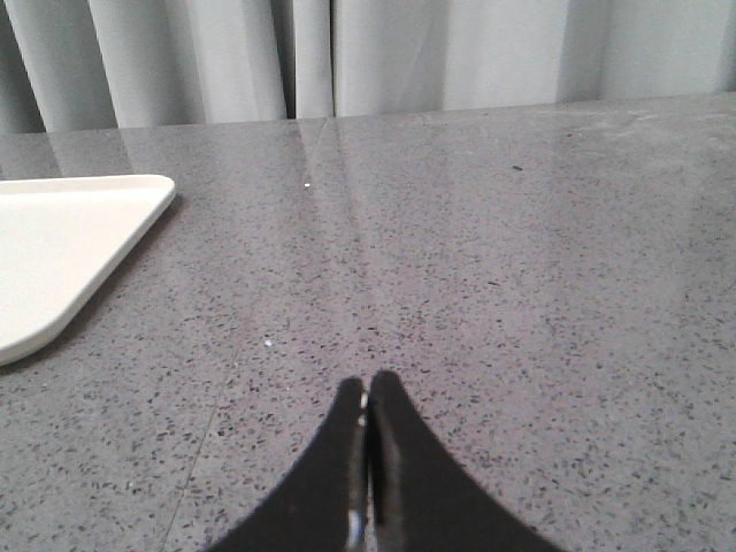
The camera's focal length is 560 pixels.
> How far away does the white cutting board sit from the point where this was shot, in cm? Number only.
37.1
